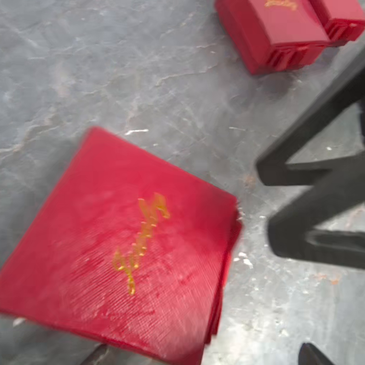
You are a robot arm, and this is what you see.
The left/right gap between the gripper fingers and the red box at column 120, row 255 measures 4 centimeters to the left.
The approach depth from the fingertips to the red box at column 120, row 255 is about 2 centimeters.
